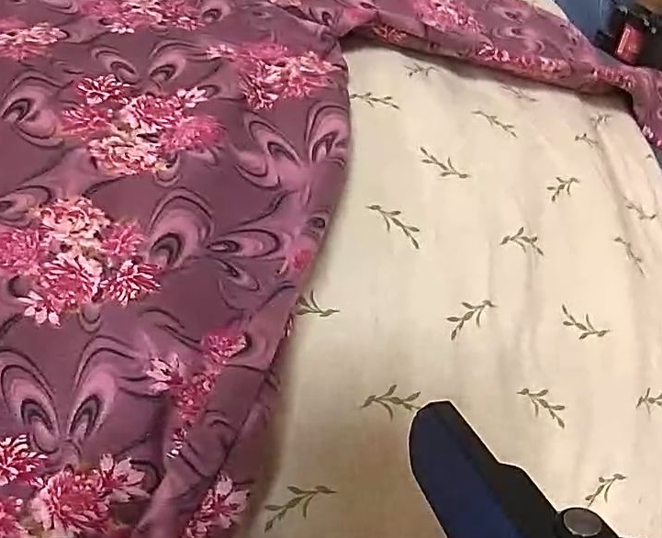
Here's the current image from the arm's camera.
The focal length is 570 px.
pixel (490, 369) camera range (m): 0.235
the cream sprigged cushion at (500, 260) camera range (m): 0.265
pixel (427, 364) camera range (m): 0.228
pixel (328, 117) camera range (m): 0.259
